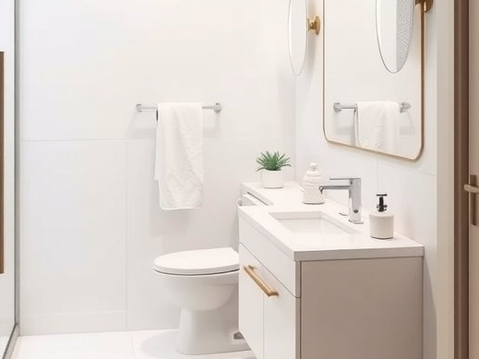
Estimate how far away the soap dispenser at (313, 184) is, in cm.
376.8
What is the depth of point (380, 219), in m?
2.98
